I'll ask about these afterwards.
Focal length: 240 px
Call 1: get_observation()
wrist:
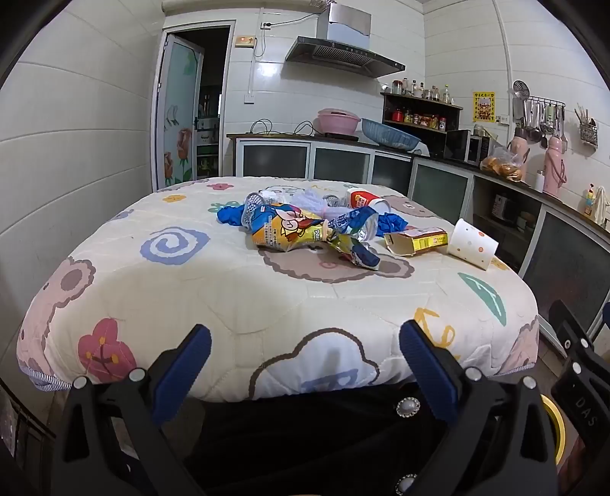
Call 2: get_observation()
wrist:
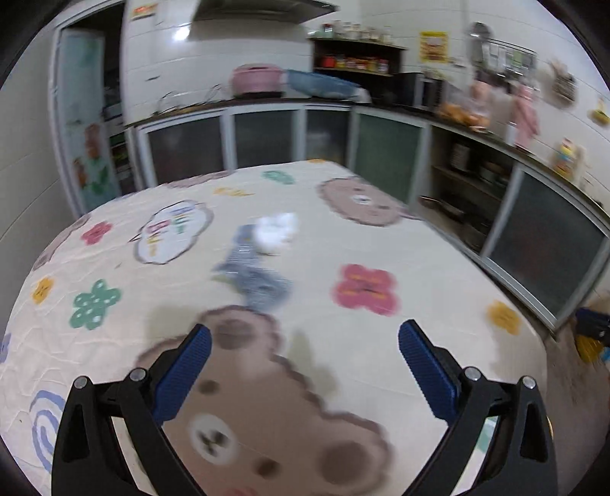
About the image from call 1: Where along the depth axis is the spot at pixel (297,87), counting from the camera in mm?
Approx. 1663 millimetres
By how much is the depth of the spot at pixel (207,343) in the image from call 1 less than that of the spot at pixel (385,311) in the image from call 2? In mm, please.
140 millimetres
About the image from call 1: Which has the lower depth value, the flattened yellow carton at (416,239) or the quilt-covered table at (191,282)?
The quilt-covered table
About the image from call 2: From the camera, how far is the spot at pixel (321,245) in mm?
Approx. 335 millimetres
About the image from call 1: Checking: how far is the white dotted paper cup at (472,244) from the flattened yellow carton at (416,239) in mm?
Approx. 110 millimetres
